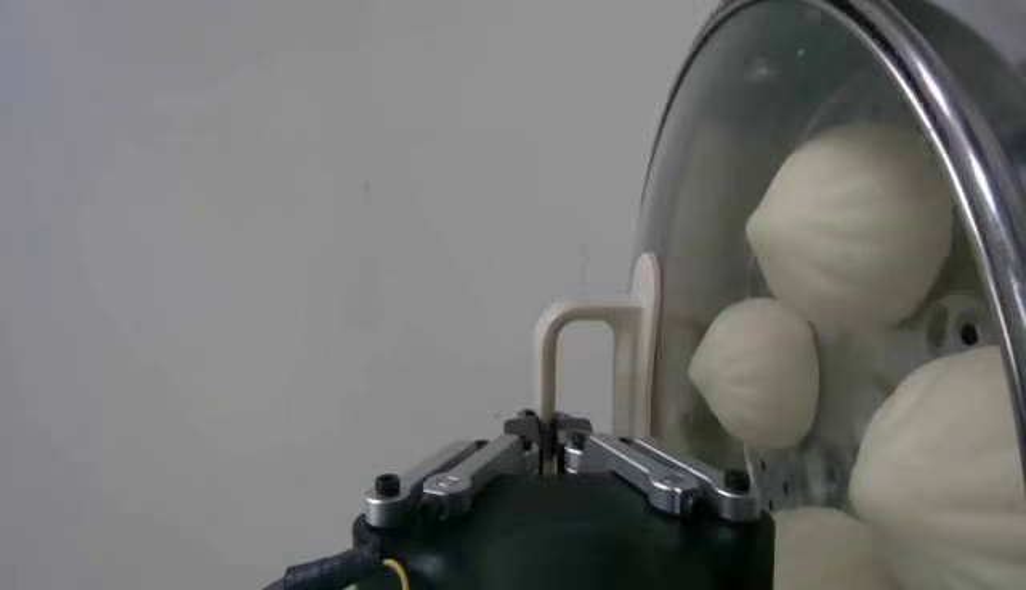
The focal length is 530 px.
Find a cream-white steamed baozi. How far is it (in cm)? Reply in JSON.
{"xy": [754, 371], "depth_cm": 25.3}
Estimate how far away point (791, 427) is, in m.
0.259
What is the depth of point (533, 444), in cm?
21.7
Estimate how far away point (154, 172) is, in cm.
53.5
